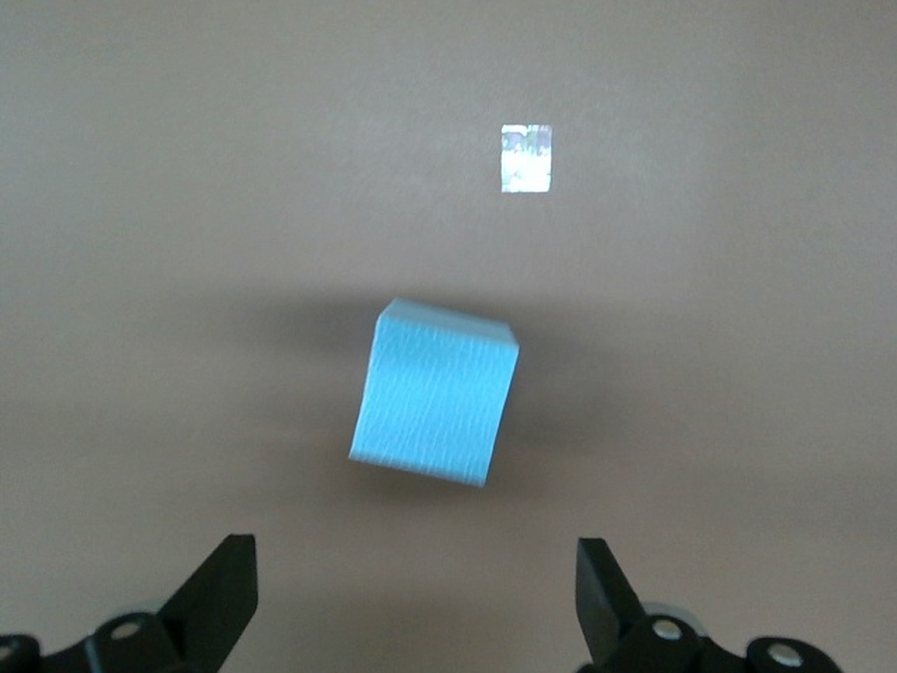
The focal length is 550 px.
In this image, is the blue block less than 8.4 inches from the tips of the fingers? True or false?
true
